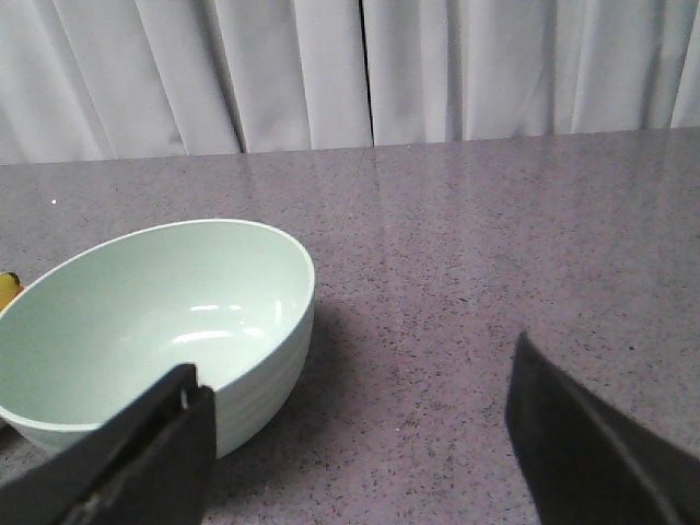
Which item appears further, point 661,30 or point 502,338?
point 661,30

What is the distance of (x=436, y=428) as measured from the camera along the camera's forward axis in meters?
0.346

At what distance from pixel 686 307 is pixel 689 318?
14mm

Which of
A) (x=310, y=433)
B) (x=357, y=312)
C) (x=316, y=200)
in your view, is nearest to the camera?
(x=310, y=433)

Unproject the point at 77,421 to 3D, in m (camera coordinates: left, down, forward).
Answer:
(0.170, 0.108, 0.343)

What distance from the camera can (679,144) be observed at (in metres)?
0.661

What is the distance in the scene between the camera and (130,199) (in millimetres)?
706

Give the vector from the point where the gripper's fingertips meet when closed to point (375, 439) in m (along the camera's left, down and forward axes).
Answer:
(-0.015, 0.088, 0.227)

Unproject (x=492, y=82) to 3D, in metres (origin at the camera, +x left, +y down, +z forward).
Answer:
(-0.189, -0.217, 0.702)

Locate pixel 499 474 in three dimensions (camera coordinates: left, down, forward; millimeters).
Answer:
(-88, 130, 314)

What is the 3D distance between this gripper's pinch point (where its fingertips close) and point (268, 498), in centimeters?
23.5

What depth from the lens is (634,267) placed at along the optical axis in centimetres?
46.4

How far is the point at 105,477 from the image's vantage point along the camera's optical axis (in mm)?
73

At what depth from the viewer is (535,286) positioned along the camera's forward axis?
1.502ft

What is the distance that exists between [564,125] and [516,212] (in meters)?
0.239

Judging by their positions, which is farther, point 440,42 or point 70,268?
point 440,42

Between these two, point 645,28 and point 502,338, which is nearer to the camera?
point 502,338

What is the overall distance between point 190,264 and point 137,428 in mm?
349

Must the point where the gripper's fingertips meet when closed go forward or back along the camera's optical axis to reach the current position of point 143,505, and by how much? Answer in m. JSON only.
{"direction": "back", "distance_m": 0.033}

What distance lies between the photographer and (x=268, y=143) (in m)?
0.797

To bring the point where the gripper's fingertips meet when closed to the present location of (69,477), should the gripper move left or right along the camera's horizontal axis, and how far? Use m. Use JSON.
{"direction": "left", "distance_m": 0.040}

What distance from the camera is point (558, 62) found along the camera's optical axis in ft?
2.262

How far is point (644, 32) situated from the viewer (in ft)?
2.129

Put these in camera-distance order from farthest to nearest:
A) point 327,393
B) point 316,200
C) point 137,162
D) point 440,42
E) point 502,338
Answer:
point 137,162, point 440,42, point 316,200, point 502,338, point 327,393

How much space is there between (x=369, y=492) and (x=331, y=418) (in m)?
0.060

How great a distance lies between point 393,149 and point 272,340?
0.422 metres

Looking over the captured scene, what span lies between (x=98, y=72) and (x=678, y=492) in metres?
0.841
